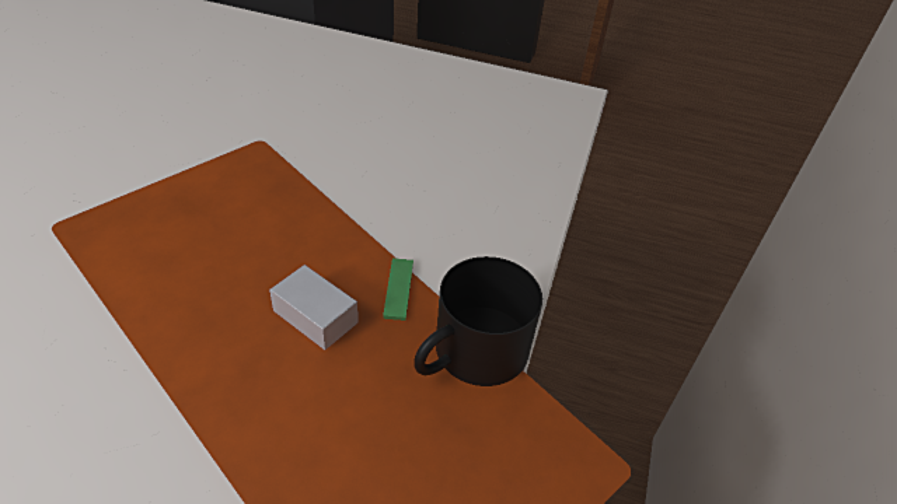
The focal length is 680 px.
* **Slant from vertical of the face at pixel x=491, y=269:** 0 degrees
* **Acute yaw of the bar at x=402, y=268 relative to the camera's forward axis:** 0 degrees
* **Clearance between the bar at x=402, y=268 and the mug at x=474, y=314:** 35 millimetres
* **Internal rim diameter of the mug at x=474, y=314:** 88 millimetres
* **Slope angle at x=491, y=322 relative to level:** 0 degrees
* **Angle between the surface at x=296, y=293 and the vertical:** 90 degrees
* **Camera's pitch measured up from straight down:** 45 degrees
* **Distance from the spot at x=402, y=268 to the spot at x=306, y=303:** 119 millimetres
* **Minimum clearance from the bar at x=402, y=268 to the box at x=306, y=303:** 25 millimetres
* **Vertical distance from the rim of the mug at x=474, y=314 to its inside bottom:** 71 millimetres
